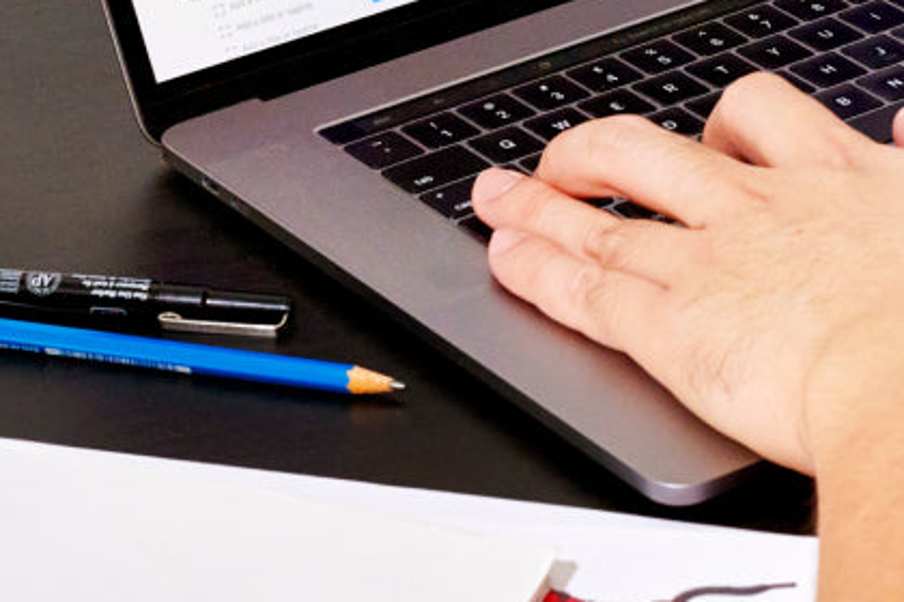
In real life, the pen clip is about 35 millimeters long.
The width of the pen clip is 4 millimeters.
